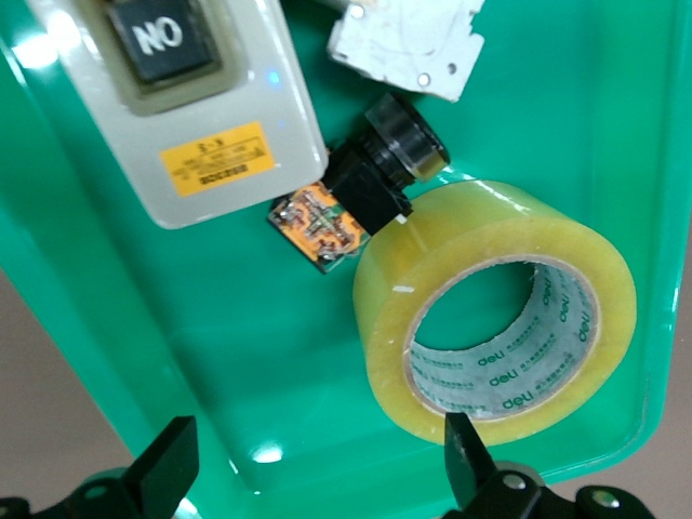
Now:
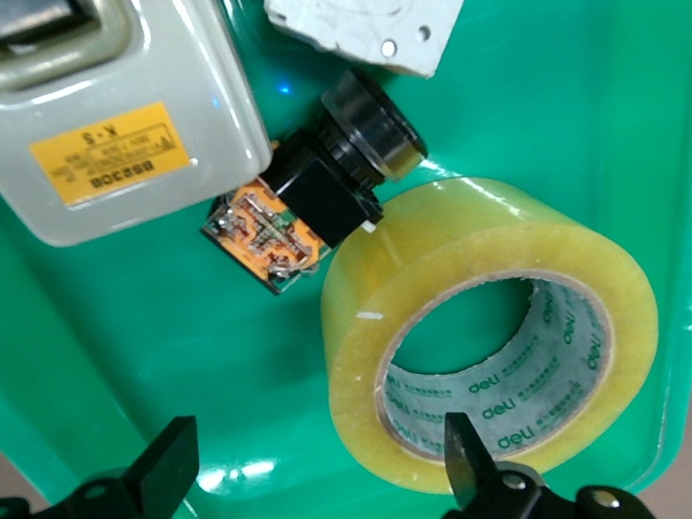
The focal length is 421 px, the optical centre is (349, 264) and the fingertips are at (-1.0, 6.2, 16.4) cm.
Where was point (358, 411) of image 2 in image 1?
[389, 370]
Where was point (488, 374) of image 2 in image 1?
[494, 350]
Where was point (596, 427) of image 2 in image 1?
[586, 391]
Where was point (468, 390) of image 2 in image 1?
[477, 364]
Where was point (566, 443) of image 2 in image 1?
[560, 405]
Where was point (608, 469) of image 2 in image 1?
[598, 435]
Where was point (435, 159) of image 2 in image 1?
[455, 165]
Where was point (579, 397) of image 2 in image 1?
[571, 365]
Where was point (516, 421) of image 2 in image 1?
[518, 387]
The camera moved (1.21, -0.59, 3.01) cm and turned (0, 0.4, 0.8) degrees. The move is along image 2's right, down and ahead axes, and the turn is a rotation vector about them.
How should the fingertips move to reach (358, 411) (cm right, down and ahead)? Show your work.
In image 1: (389, 370)
Lens distortion: small
Without the rotation = (389, 370) rotated by (0, -0.4, -0.8) degrees = (388, 369)
Parallax in y = 369 - 411 = -42 px
Pixels from centre = 369 - 264 = 105 px
Depth = (focal length * move down - pixels from centre * move ahead) / parallax = (421 * (-0.59) - 105 * 3.01) / (-42) = (-248.39 - 316.05) / (-42) = -564.44 / (-42) = 13.4 cm
Right of the camera = (x - centre x) * depth / focal length = (358 - 349) * 13.4 / 421 = 0.3 cm
Down from the camera = (y - centre y) * depth / focal length = (411 - 264) * 13.4 / 421 = 4.7 cm
Offset = (right, down, depth) - fingertips = (0.3, 4.7, 13.4) - (-1.0, 6.2, 16.4) = (1.3, -1.5, -3.0) cm
If I closed now, would that point be between the fingertips? maybe
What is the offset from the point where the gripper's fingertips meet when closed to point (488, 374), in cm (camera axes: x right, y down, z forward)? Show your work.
In image 1: (494, 350)
Lens distortion: small
Without the rotation = (494, 350) rotated by (0, -0.4, -0.8) degrees = (492, 348)
Parallax in y = 348 - 374 = -26 px
Pixels from centre = 348 - 264 = 84 px
Depth = (focal length * move down - pixels from centre * move ahead) / parallax = (421 * (-0.59) - 84 * 3.01) / (-26) = (-248.39 - 252.84) / (-26) = -501.23 / (-26) = 19.3 cm
Right of the camera = (x - centre x) * depth / focal length = (488 - 349) * 19.3 / 421 = 6.4 cm
Down from the camera = (y - centre y) * depth / focal length = (374 - 264) * 19.3 / 421 = 5.0 cm
Offset = (right, down, depth) - fingertips = (6.4, 5.0, 19.3) - (-1.0, 6.2, 16.4) = (7.4, -1.2, 2.9) cm
If I closed now, would that point be between the fingertips? no
